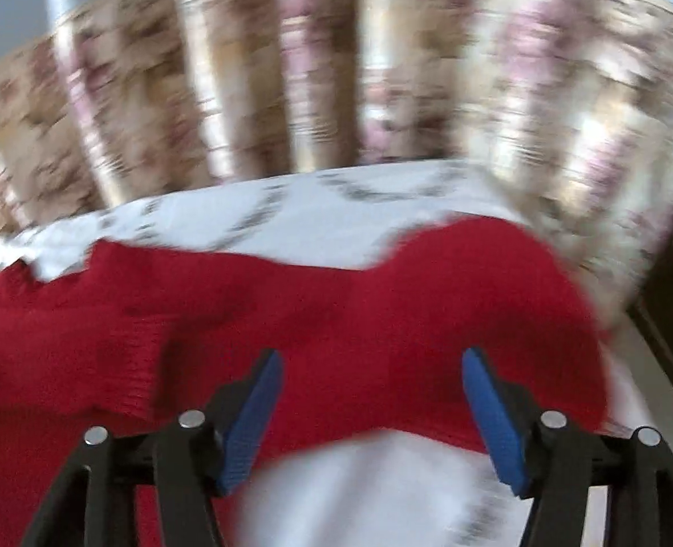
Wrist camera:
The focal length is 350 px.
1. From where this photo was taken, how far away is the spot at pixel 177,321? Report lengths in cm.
Depth: 21.8 cm.
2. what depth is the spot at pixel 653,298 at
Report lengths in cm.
It's roughly 41.7 cm from the lens.
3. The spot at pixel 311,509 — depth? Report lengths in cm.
Close to 15.3 cm.
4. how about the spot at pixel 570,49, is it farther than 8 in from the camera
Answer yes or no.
yes
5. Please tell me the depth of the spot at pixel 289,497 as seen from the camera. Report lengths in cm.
Maybe 15.8 cm.
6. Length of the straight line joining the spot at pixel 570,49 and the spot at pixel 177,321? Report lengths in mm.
They're about 460 mm apart.
